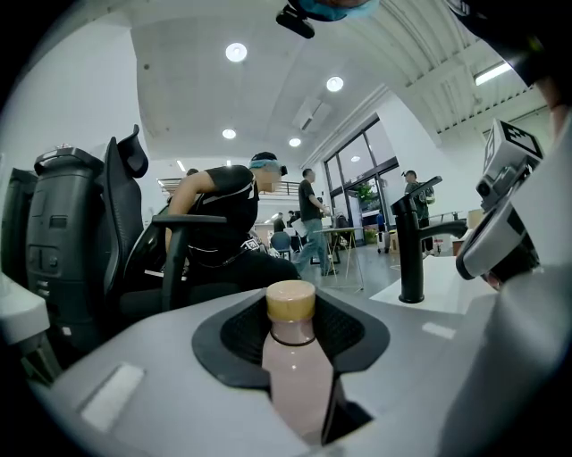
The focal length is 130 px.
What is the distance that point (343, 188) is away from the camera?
17.135ft

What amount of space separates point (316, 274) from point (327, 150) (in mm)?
5305

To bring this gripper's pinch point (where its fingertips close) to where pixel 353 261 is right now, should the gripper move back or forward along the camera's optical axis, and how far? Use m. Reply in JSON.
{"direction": "forward", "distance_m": 2.535}

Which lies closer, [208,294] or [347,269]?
[208,294]

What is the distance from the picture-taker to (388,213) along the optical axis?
372.9 cm

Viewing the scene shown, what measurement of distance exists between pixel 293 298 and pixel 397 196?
188.34 inches

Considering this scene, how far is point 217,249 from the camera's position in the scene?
20.18 inches

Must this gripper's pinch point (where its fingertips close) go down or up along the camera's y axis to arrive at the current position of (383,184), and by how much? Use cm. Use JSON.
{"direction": "up", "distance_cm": 140.8}

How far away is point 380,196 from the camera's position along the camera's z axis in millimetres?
3892

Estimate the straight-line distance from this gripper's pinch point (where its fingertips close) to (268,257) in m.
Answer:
0.524

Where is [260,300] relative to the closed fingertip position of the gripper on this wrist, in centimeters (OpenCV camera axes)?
(-2.5, -0.5, -3.1)

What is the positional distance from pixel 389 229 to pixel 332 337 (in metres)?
4.845

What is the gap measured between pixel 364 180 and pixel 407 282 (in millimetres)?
5234

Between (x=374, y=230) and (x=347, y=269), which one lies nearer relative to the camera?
(x=347, y=269)

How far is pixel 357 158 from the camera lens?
4.485 metres

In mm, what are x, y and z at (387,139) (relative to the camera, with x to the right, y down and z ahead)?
(3164, -2733, 3269)

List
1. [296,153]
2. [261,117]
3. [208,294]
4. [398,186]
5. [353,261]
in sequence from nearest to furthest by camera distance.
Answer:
[208,294]
[353,261]
[398,186]
[261,117]
[296,153]

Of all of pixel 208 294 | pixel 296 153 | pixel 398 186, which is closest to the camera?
pixel 208 294

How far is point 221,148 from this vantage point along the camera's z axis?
4.998 metres

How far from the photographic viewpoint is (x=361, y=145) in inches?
166.51

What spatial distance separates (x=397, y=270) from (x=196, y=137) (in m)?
7.208

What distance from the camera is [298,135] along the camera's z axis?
515.1cm

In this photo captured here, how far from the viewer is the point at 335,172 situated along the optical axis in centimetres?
559.9

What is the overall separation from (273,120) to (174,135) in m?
3.936

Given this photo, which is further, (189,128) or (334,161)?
(334,161)

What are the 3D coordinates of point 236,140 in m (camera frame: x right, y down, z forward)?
(-2.131, -3.532, 4.856)

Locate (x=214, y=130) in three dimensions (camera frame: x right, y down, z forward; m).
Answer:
(-2.816, -3.674, 4.207)
